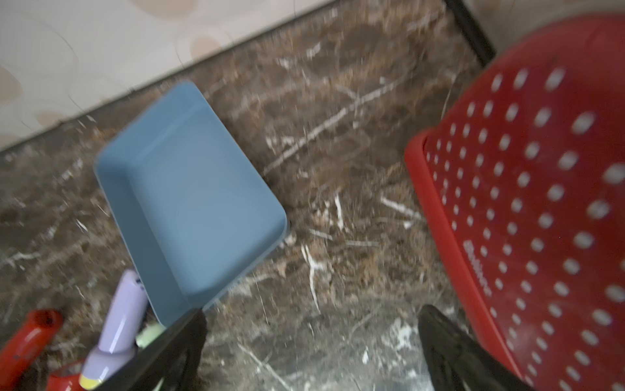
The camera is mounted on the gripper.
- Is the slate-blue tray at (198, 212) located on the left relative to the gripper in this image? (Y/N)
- Y
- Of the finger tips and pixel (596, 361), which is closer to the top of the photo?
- the finger tips
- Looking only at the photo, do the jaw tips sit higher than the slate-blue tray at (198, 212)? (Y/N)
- N
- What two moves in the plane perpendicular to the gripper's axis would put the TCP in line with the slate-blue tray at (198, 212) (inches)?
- left by 6.4 inches; down by 2.9 inches
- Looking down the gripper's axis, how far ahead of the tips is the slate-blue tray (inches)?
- about 8.0 inches
